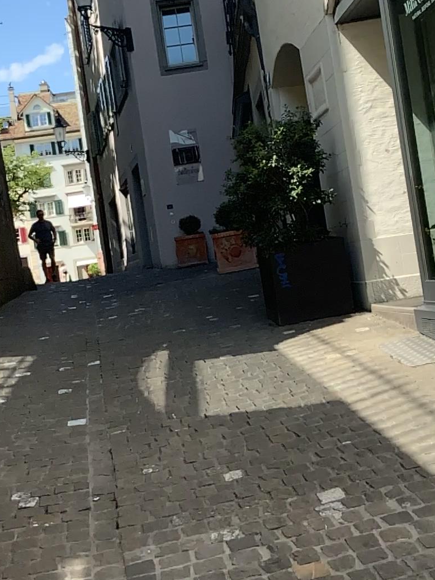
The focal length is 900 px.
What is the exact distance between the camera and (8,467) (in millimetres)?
4312

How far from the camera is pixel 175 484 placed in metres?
3.85

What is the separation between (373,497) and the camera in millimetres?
3348

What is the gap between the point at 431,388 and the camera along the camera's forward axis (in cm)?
454

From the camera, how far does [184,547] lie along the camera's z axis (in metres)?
3.22

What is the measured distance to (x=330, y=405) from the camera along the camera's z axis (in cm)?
450

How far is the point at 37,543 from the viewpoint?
11.2 ft

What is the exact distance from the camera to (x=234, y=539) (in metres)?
3.21

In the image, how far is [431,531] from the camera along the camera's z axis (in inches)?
119
